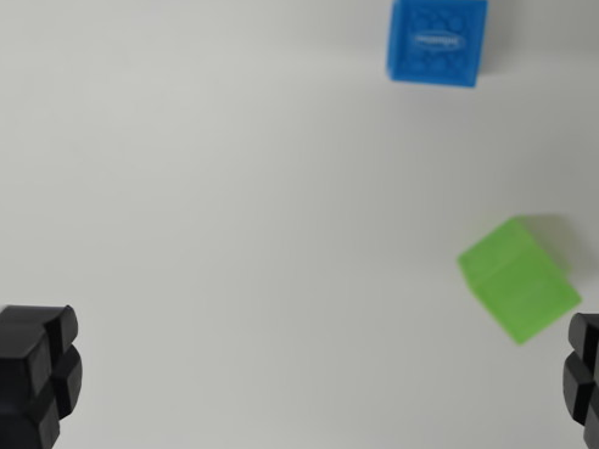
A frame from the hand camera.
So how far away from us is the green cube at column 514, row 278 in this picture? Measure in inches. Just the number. 16.2
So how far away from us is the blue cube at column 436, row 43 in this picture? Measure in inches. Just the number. 15.0
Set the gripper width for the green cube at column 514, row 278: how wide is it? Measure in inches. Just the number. 2.1
